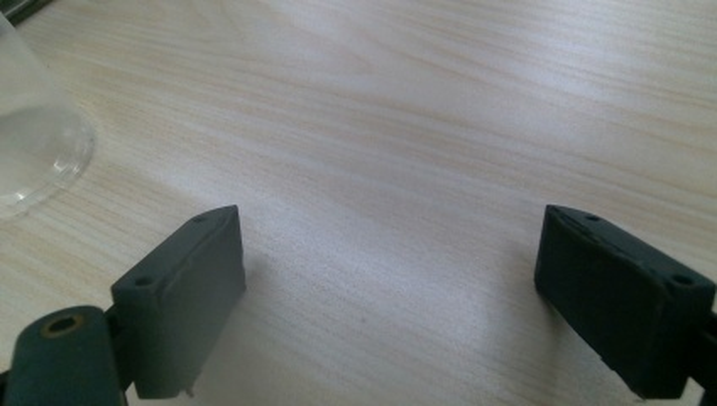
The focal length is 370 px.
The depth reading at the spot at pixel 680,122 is 5 inches.
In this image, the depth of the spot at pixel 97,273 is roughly 4 inches.
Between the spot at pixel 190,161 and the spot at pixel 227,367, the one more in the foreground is the spot at pixel 227,367.
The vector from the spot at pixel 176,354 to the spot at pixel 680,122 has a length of 7 inches.
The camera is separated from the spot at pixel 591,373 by 4 inches.
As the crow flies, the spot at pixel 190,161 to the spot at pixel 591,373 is 5 inches.
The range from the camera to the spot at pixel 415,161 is 5 inches.
